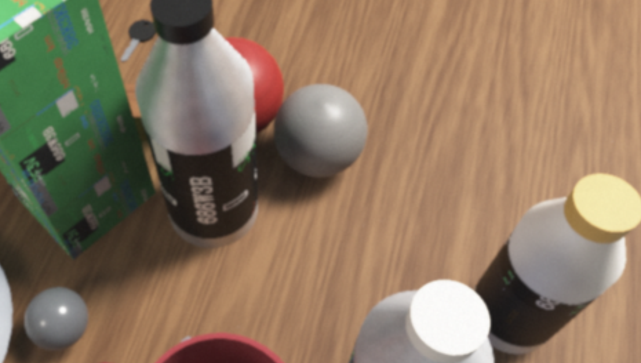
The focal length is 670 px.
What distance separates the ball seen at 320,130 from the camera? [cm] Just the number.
45.4

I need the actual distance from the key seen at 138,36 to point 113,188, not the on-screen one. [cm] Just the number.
17.9

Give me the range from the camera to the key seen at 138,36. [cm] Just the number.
56.3

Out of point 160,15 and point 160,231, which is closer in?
point 160,15

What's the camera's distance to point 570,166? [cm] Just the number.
52.5

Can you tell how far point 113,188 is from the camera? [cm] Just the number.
44.1

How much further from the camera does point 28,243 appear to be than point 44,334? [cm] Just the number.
6.4

